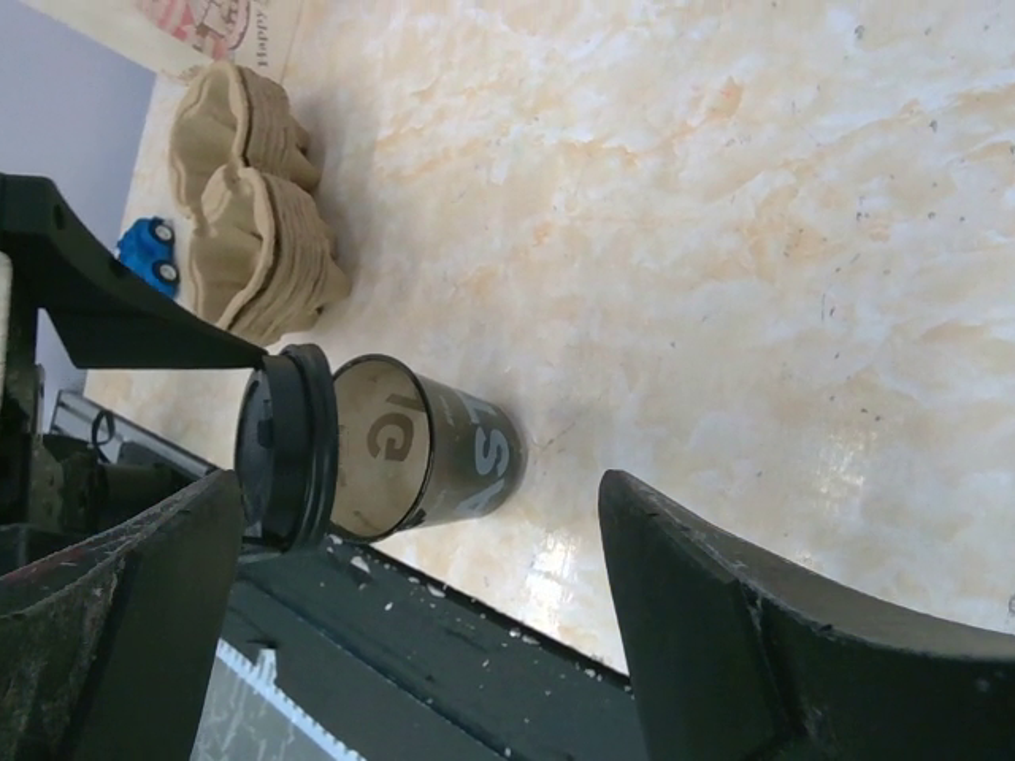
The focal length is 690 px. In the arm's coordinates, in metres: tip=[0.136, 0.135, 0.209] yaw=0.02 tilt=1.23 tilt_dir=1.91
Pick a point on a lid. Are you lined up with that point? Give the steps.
Lid: at (286, 419)
Spot straight below the gripper: (735, 514)
Error right in the image ≈ -0.103 m
Error up in the image ≈ 0.032 m
Image right, in the arm's axes = (cos(yaw), sin(yaw)) = (cos(0.02), sin(0.02)) = (1.000, 0.020)
Image up, in the arm's axes = (-sin(yaw), cos(yaw)) = (-0.020, 1.000)
Move = error right × image right + error up × image up = -0.103 × (1.000, 0.020) + 0.032 × (-0.020, 1.000) = (-0.104, 0.030) m
Target = tip + move = (0.136, 0.135) + (-0.104, 0.030) = (0.032, 0.165) m
Distance to move = √((-0.104)² + 0.030²) = 0.108 m
Lined up (within 0.02 m)? 0.108 ≥ 0.02, so no
